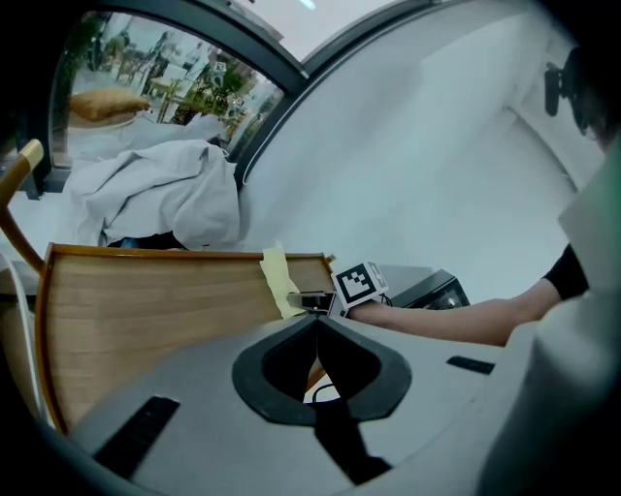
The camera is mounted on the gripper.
Question: Which is farther from the spot the photo was taken from, pixel column 245, row 346 or the cloth at column 277, row 282?
Answer: Of pixel column 245, row 346 and the cloth at column 277, row 282, the one sitting further away is the cloth at column 277, row 282.

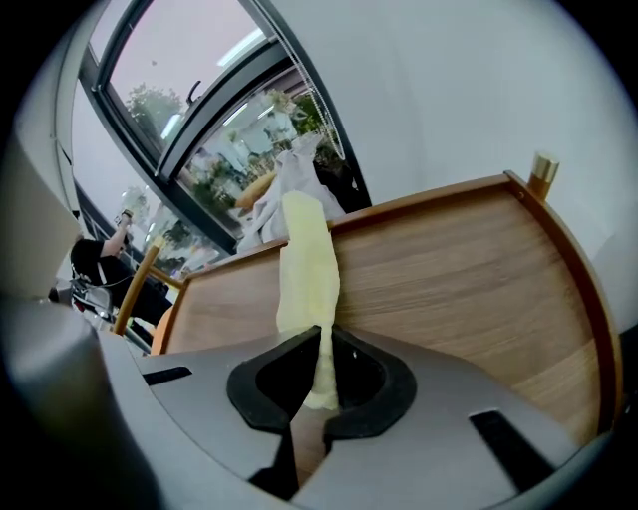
Question: Which is farther from the spot the photo was taken from, pixel column 353, row 181 or pixel column 351, row 306?
Answer: Of pixel column 353, row 181 and pixel column 351, row 306, the one sitting further away is pixel column 353, row 181.

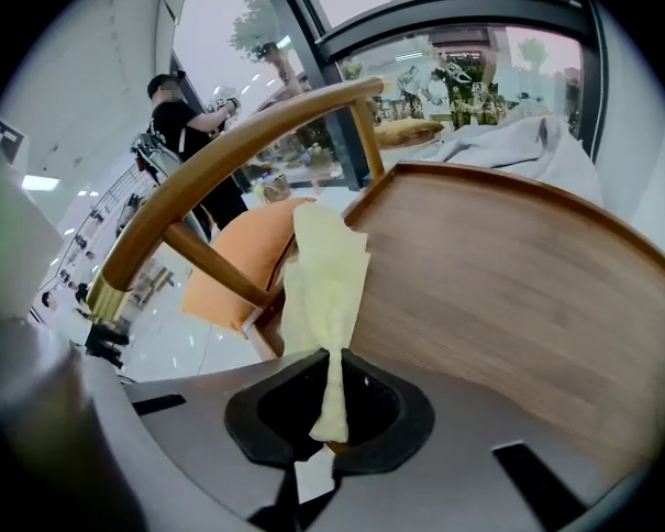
Question: Which is farther from the spot the photo was taken from, pixel column 253, row 329 or pixel column 464, row 311?
Answer: Of pixel column 253, row 329 and pixel column 464, row 311, the one sitting further away is pixel column 253, row 329.

